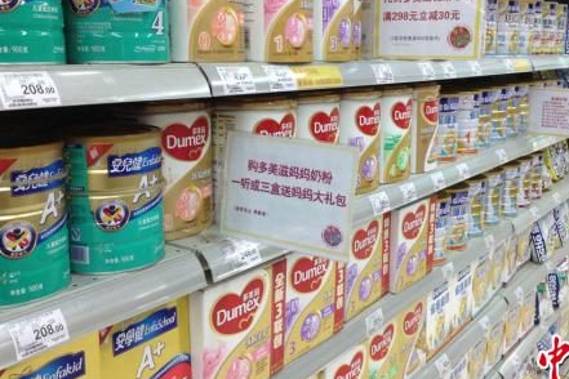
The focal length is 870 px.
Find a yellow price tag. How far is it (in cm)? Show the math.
Location: (318, 76)
Endpoints: (293, 72), (342, 77)
Size in the image = √((342 - 293)² + (77 - 72)²) = 49 px
Physical size ≈ 7.0 cm
Depth = focal length · physical size / size in the image = 870 · 7.0 / 49 = 124.3 cm
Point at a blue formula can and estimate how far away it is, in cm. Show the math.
Location: (115, 199)
Endpoints: (112, 272), (118, 125)
Size in the image = √((118 - 112)² + (272 - 125)²) = 147 px
Physical size ≈ 17.4 cm
Depth = focal length · physical size / size in the image = 870 · 17.4 / 147 = 103.0 cm
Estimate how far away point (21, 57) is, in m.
0.912
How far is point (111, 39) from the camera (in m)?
0.987
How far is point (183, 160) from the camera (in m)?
1.146
